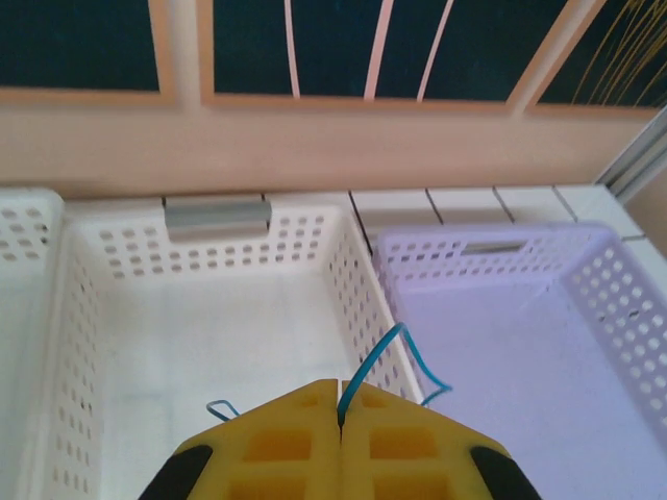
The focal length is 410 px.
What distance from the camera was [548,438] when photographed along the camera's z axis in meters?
0.343

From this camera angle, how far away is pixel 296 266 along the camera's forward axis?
0.385m

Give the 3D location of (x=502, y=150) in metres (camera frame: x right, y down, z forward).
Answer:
(0.212, -0.126, 0.507)

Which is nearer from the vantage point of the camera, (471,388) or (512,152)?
(471,388)

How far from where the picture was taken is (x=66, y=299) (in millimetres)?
253

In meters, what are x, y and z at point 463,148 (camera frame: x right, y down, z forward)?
(0.155, -0.123, 0.484)

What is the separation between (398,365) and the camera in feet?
0.894

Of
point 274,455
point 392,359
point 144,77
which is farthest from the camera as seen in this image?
point 144,77

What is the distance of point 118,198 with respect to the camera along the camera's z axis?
0.406 m

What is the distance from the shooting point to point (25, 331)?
305 millimetres

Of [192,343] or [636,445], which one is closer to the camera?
[192,343]

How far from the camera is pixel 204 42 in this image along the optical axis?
12.30 inches

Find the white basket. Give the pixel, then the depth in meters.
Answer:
(198, 260), 0.350 meters

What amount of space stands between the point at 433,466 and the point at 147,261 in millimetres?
314

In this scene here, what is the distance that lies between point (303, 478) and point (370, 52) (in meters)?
0.364

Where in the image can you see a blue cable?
(367, 368)

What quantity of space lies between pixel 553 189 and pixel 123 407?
56.5 centimetres

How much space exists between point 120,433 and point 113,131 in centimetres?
24.2

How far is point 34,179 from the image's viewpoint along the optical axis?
36.4cm
